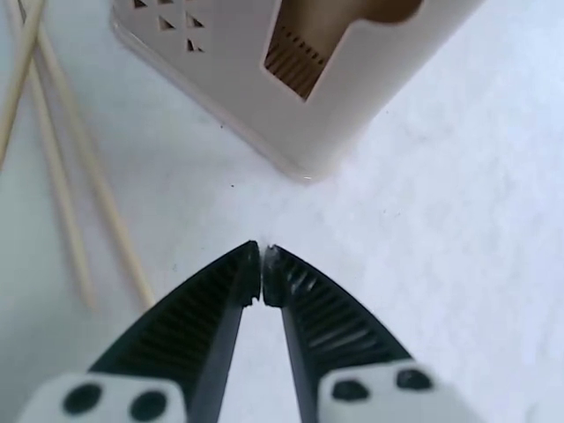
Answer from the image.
Input: how far away is the spot at pixel column 491, row 183 from the spot at pixel column 409, row 232
(in millimetres)
Output: approximately 70 mm
Input: The spot at pixel column 491, row 183 further away than the spot at pixel column 302, row 244?
Output: yep
Input: Where along the depth axis is the spot at pixel column 409, row 232, counting from the camera, in millimetres?
Output: approximately 221 mm
